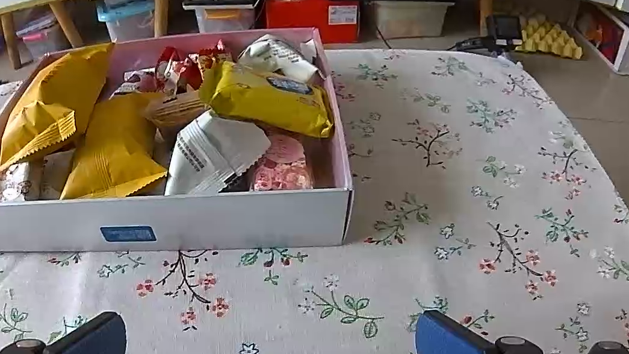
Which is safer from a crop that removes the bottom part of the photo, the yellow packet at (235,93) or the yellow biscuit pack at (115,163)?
the yellow packet
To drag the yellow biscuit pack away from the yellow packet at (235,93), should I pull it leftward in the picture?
yes
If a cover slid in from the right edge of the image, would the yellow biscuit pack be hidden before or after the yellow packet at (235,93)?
after
